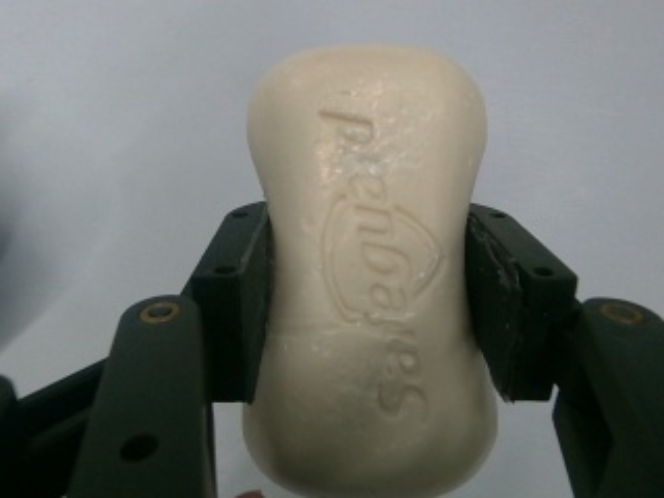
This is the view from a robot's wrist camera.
What's the depth of pixel (212, 135) in this frame?
186 millimetres.
For this image, determine the depth of pixel (94, 175).
185 millimetres.
Estimate the true distance between pixel (94, 175) and pixel (38, 19).
78 millimetres.
Report the depth value at pixel (588, 71).
188 millimetres.
Quick one: depth of pixel (519, 440)?
164 millimetres.
Camera distance of pixel (38, 19)?
197 millimetres.
Estimate how far from the lens pixel (67, 156) is.
186 millimetres.
please estimate depth for pixel (86, 127)
188 millimetres.
